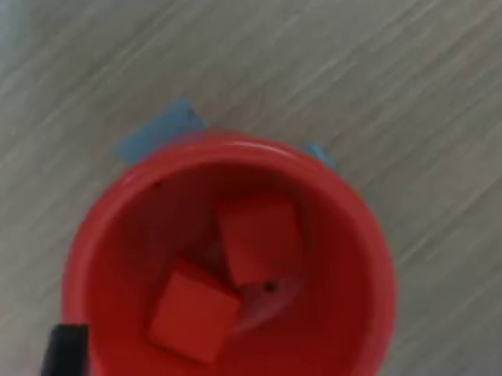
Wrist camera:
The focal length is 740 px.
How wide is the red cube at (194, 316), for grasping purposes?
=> about 2.7 cm
